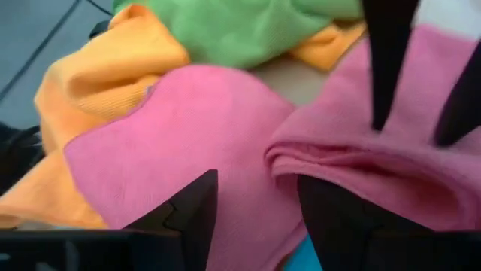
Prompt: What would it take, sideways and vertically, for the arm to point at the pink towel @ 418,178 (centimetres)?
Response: right 6.3, up 0.6

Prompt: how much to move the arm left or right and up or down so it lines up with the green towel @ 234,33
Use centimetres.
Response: left 1.4, up 6.6

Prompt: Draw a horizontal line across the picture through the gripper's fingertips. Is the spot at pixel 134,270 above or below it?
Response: below

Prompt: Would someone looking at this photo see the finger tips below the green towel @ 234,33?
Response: yes

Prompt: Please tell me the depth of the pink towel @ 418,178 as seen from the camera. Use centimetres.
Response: 9.9

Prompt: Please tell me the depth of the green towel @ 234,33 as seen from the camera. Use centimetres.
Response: 22.2

